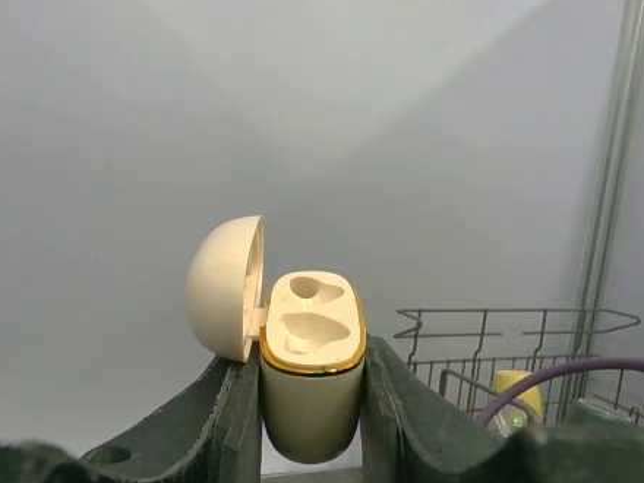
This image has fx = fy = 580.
- the charging case near <313, 414> z distance from camera (millimetres): 116
- closer one (the spot at pixel <337, 331>, the spot at pixel <114, 330>): spot at pixel <337, 331>
- distance camera to the spot at pixel <375, 482> (millimetres): 103
- the spot at pixel <231, 227> distance from lens (millimetres): 124
